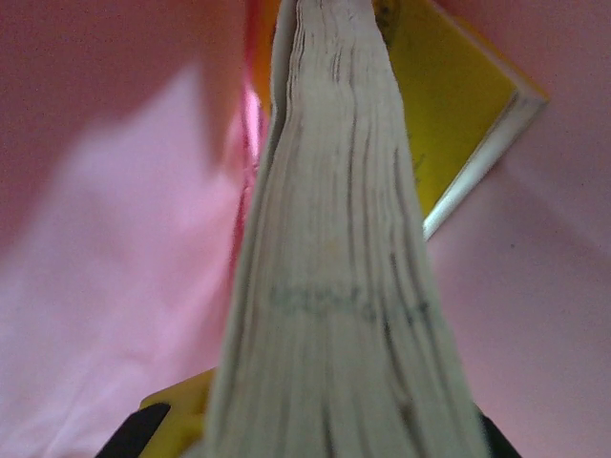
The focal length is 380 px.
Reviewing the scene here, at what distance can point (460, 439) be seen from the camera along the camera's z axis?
54mm

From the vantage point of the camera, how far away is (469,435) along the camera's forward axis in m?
0.055

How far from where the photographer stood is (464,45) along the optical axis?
0.391 ft

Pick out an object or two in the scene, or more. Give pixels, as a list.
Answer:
- book (334,286)

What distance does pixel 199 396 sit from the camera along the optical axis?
66 millimetres

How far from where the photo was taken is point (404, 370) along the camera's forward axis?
0.059m
